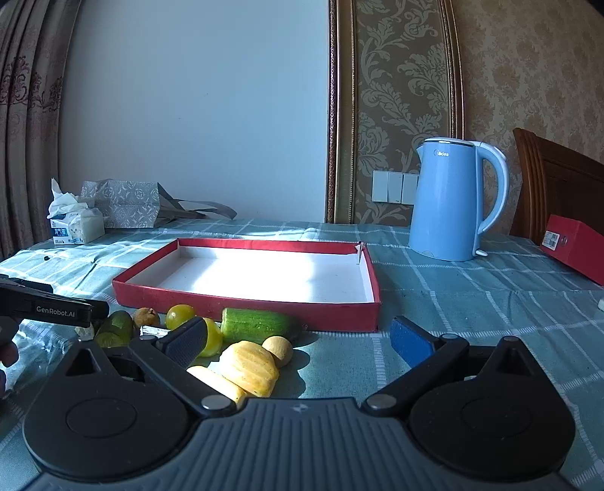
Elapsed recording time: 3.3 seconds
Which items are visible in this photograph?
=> The photograph shows a blue kettle, a shallow red box with a white interior, another red box, a tissue pack, a patterned bag, assorted produce, a curtain and black gripper parts.
How far away from the viewer does the point at (180, 315) sit? Answer in centimeters.
=> about 19.8 cm
what is distance of the spot at (472, 216) to the camera
Answer in centimeters.
=> about 35.9 cm
how far apart the point at (180, 315) and the blue kettle at (449, 204)
Answer in centimeters.
=> about 46.0 cm
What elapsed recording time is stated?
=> The stated elapsed recording time is 3.3 seconds.
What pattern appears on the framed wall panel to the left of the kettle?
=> A leafy floral scroll pattern
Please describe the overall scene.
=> A cloth-covered surface holds a shallow red box with a white interior, a group of fruits and vegetables, and a blue kettle. Behind it are a pale wall panel, patterned wallpaper and a curtain, with part of a wooden chair or headboard at the right. Black gripper parts with blue tips occupy the foreground.
